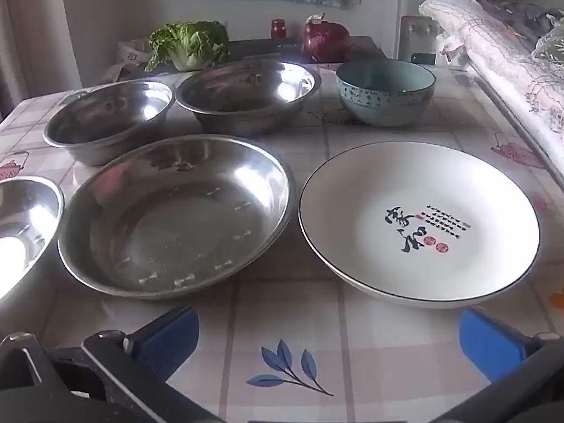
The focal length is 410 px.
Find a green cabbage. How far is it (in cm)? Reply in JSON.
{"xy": [191, 46], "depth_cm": 71.0}
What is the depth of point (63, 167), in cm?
40.7
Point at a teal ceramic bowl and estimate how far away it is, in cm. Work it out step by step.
Position in the image: (387, 93)
Endpoints: (338, 92), (433, 92)
Size in pixels = 433 - 338 = 95 px
Real size ~ 10.2 cm
Depth = focal length * real size / size in pixels = 410 * 10.2 / 95 = 44.0 cm
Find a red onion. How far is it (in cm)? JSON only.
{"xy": [326, 41], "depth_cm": 71.8}
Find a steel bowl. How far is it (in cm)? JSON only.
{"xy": [176, 214], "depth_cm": 33.7}
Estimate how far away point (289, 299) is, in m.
0.275
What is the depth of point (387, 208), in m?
0.336
